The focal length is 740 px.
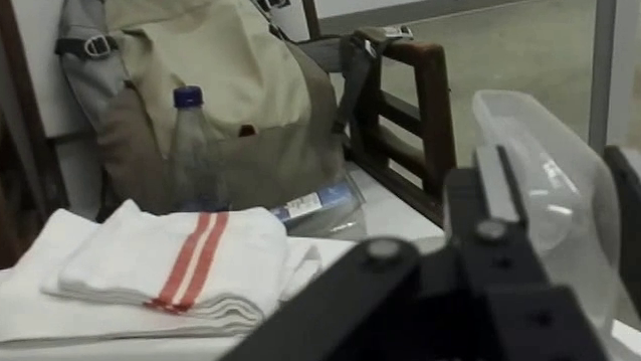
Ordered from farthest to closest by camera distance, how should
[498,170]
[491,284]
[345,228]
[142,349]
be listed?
[345,228] → [142,349] → [498,170] → [491,284]

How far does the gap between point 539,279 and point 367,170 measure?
0.985 meters

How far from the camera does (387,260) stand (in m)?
0.119

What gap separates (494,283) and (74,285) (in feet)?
1.685

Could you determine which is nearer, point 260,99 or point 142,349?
point 142,349

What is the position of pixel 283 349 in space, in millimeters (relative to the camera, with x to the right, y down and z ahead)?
(-5, 22, 102)

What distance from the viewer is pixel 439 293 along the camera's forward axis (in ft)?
0.396

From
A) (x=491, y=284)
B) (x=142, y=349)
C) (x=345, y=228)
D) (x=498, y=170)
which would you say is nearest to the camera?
(x=491, y=284)

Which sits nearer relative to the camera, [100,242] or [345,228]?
[100,242]

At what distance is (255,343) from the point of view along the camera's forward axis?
10.4cm

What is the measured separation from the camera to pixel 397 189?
1027 mm

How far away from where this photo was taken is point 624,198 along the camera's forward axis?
149 millimetres

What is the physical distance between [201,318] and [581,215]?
1.403 ft

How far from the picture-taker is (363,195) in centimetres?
103.0

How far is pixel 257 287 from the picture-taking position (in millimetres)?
566

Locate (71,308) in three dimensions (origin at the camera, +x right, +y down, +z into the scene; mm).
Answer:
(-177, 91, 574)

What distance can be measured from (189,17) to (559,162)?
940mm

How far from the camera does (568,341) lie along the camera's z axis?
0.304 ft

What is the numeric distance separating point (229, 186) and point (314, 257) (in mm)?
359

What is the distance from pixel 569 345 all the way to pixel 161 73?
0.925 metres

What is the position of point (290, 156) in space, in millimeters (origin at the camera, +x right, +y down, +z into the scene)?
(-37, -32, 970)

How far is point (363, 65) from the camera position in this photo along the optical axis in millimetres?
1002

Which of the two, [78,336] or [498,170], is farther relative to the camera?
[78,336]
